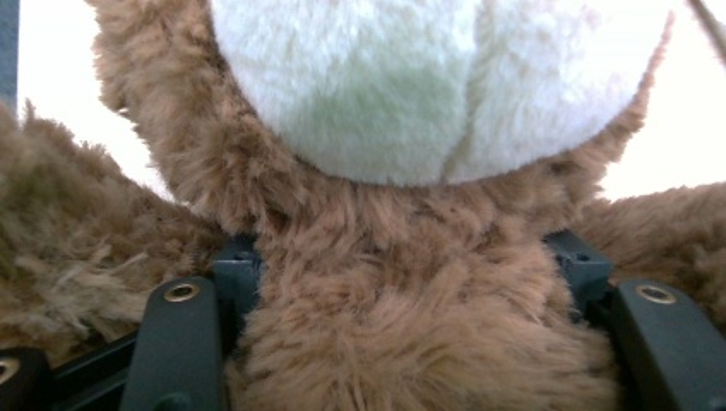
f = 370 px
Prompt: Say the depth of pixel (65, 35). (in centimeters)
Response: 17.7 cm.

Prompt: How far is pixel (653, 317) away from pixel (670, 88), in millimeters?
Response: 152 mm.

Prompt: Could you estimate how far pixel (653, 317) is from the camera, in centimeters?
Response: 6.2 cm.

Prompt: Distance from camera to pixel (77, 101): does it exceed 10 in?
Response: No.

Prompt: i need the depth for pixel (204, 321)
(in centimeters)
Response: 6.3 cm.

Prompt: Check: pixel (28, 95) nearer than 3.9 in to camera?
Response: No.

